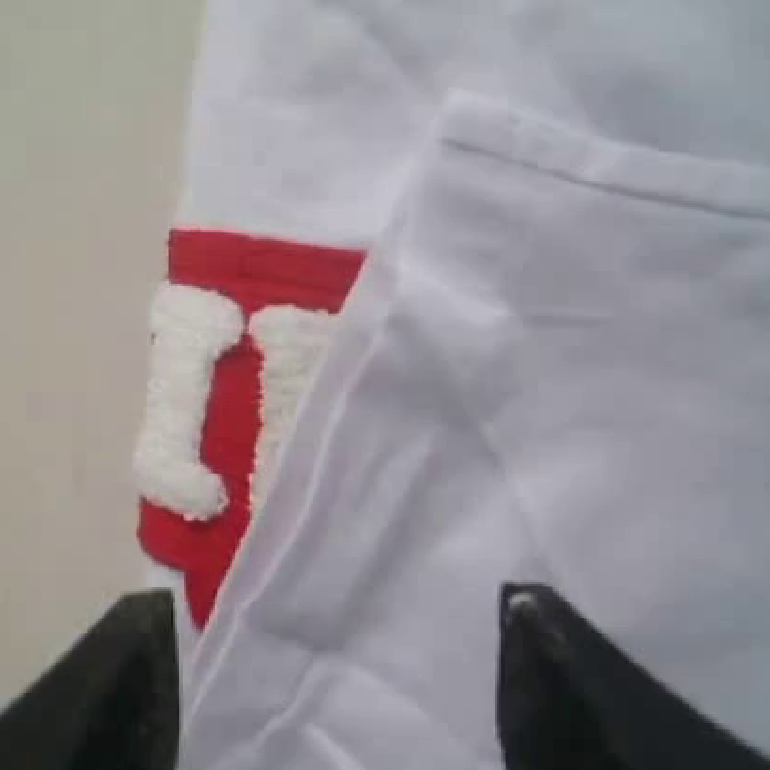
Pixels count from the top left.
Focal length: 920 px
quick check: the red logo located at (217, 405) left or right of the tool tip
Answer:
left
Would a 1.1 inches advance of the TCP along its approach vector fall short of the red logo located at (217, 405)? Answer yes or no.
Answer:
yes
